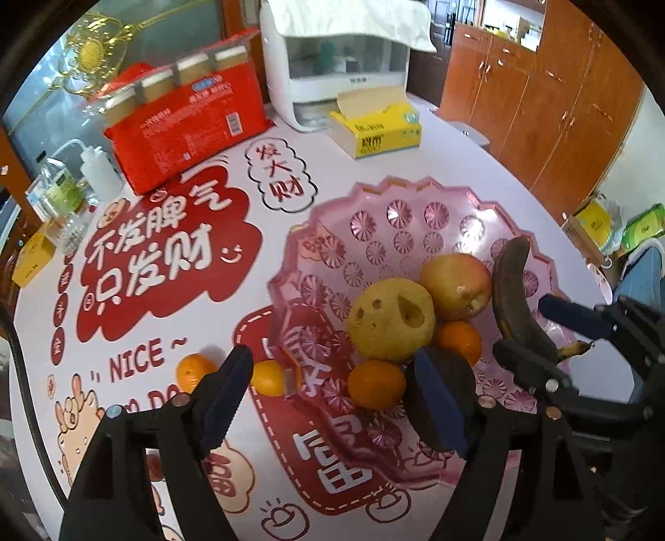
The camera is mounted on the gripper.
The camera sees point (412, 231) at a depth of 0.254 meters.
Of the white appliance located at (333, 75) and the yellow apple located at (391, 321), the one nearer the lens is the yellow apple.
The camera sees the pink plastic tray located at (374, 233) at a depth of 0.246 meters.
